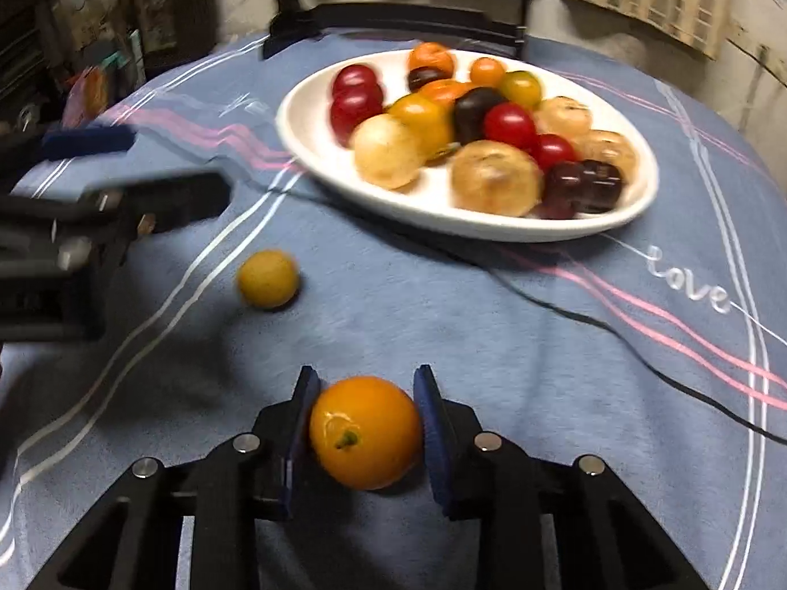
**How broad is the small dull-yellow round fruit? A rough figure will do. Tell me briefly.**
About 1 inch.

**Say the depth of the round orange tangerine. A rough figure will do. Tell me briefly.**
Around 3 inches.

